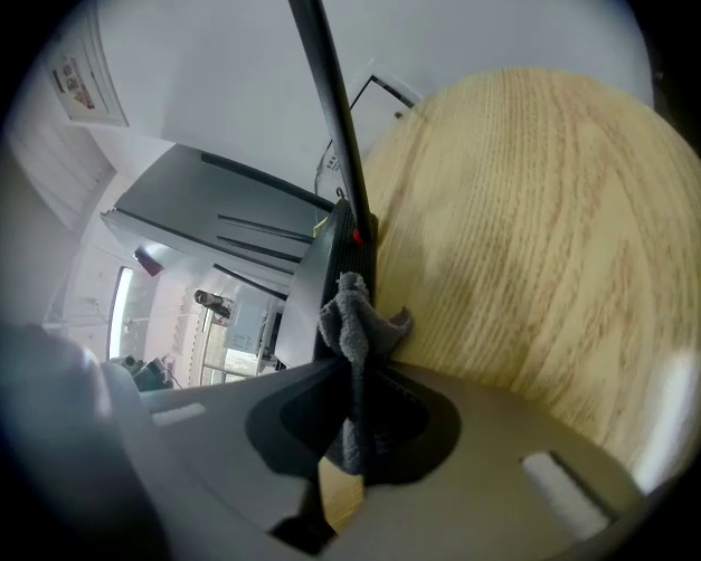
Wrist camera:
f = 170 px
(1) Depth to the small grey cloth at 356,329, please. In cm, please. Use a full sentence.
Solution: The distance between the lens and the small grey cloth at 356,329 is 10.4cm.
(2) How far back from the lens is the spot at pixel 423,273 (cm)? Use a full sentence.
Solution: In this image, the depth of the spot at pixel 423,273 is roughly 9.8cm.
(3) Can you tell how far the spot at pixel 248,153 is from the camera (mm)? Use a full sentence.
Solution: Measured from the camera, the spot at pixel 248,153 is 390mm away.
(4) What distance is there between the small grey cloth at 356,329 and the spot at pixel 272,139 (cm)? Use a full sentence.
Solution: The segment joining the small grey cloth at 356,329 and the spot at pixel 272,139 has a length of 51.1cm.
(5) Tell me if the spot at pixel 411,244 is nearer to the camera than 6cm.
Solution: No
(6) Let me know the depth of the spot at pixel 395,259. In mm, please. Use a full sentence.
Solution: The camera sees the spot at pixel 395,259 at a depth of 128mm.
